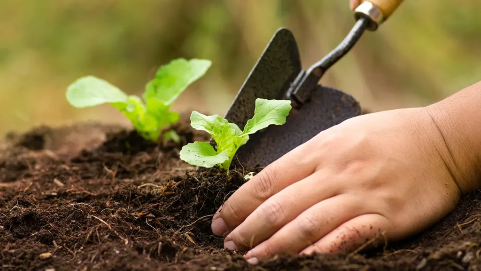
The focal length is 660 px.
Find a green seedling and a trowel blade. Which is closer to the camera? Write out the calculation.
Green seedling: pixel (152, 96), depth ≈ 48.0 cm
Trowel blade: pixel (277, 87), depth ≈ 42.8 cm
Depths: 42.8 < 48.0
Closer: trowel blade
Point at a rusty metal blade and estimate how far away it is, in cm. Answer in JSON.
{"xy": [298, 127], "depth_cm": 42.2}
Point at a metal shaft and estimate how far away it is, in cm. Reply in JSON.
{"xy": [325, 63], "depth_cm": 42.6}
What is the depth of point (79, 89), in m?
0.46
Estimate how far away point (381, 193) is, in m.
0.33
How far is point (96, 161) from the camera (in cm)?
46.1
